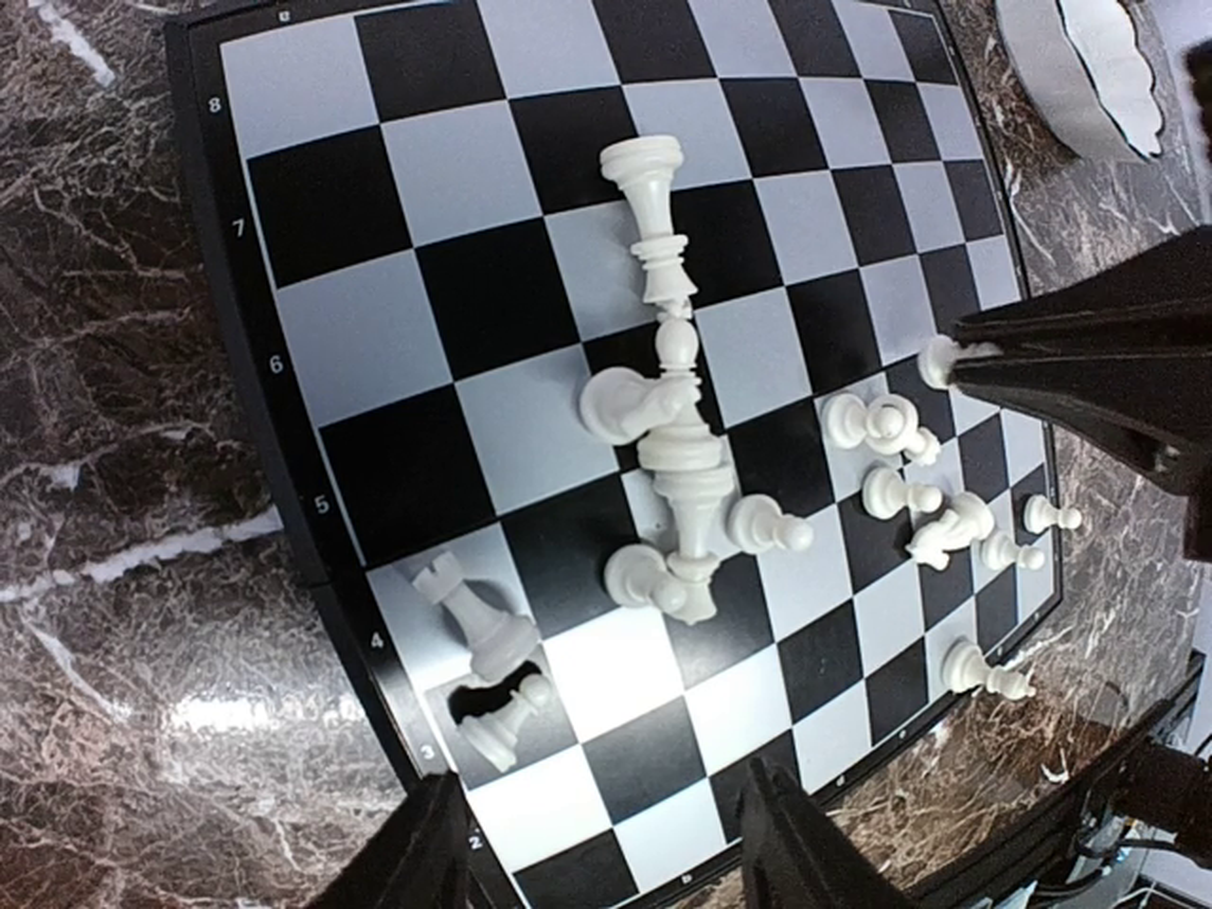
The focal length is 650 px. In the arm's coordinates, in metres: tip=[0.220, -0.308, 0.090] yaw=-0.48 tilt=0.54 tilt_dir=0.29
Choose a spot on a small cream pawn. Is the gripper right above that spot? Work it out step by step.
Small cream pawn: at (760, 529)
Spot straight below the gripper: (504, 676)
Offset right in the image ≈ 0.066 m
Offset up in the image ≈ 0.031 m
Image right, in the arm's axes = (cos(yaw), sin(yaw)) = (cos(-0.48), sin(-0.48)) = (0.887, -0.462)
Image up, in the arm's axes = (-sin(yaw), cos(yaw)) = (0.462, 0.887)
Move = offset right * image right + offset up * image up = 0.066 * (0.887, -0.462) + 0.031 * (0.462, 0.887) = (0.073, -0.003) m
Target = tip + move = (0.220, -0.308) + (0.073, -0.003) = (0.293, -0.311) m
Distance to move = sqrt(0.073^2 + (-0.003)^2) = 0.073 m
Lined up (within 0.02 m)? 0.073 >= 0.02, so no
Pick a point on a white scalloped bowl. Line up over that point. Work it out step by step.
White scalloped bowl: at (1084, 71)
Spot straight below the gripper: (504, 676)
Offset right in the image ≈ 0.258 m
Offset up in the image ≈ 0.221 m
Image right, in the arm's axes = (cos(yaw), sin(yaw)) = (cos(-0.48), sin(-0.48)) = (0.887, -0.462)
Image up, in the arm's axes = (-sin(yaw), cos(yaw)) = (0.462, 0.887)
Move = offset right * image right + offset up * image up = 0.258 * (0.887, -0.462) + 0.221 * (0.462, 0.887) = (0.331, 0.077) m
Target = tip + move = (0.220, -0.308) + (0.331, 0.077) = (0.551, -0.231) m
Distance to move = sqrt(0.331^2 + 0.077^2) = 0.340 m
Lined up before the move (within 0.02 m)? 0.340 >= 0.02, so no
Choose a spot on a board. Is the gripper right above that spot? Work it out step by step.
Board: at (427, 279)
Spot straight below the gripper: (504, 676)
Offset right in the image ≈ -0.015 m
Offset up in the image ≈ 0.091 m
Image right, in the arm's axes = (cos(yaw), sin(yaw)) = (cos(-0.48), sin(-0.48)) = (0.887, -0.462)
Image up, in the arm's axes = (-sin(yaw), cos(yaw)) = (0.462, 0.887)
Move = offset right * image right + offset up * image up = -0.015 * (0.887, -0.462) + 0.091 * (0.462, 0.887) = (0.029, 0.088) m
Target = tip + move = (0.220, -0.308) + (0.029, 0.088) = (0.249, -0.220) m
Distance to move = sqrt(0.029^2 + 0.088^2) = 0.093 m
Lined up (within 0.02 m)? 0.093 >= 0.02, so no
